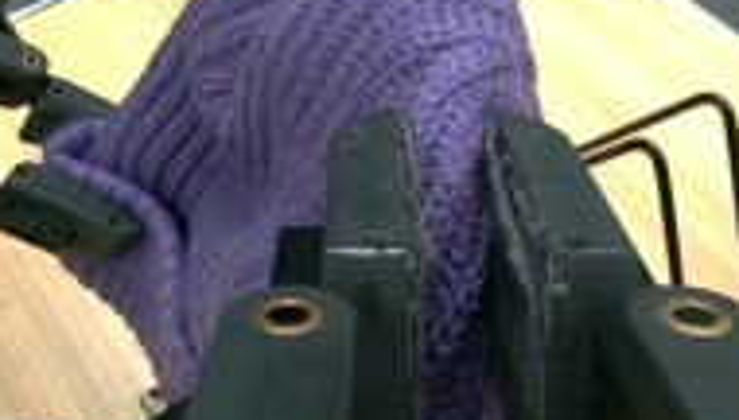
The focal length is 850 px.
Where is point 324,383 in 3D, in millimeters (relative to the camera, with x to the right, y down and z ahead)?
(-3, 12, 63)

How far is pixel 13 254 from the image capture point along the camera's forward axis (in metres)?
0.391

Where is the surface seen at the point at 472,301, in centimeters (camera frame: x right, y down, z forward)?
(1.2, 1.0, 9.6)

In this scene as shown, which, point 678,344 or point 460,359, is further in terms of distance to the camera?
point 460,359

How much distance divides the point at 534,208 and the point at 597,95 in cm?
38.1

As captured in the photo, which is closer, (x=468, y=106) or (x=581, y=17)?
(x=468, y=106)

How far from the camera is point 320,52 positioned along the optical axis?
139mm

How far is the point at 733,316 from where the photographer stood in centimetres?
7.0

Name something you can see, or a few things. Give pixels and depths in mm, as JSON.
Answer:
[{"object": "beanie", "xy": [309, 52], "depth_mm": 142}]

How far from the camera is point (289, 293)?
0.073 meters

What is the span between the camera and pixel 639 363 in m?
0.068

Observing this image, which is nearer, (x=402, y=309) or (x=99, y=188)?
(x=402, y=309)

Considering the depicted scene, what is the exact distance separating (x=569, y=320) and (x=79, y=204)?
170mm

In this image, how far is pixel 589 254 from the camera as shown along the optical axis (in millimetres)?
76

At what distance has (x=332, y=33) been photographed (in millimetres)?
138

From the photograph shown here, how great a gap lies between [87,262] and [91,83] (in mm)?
242

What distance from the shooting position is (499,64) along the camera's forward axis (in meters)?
0.126
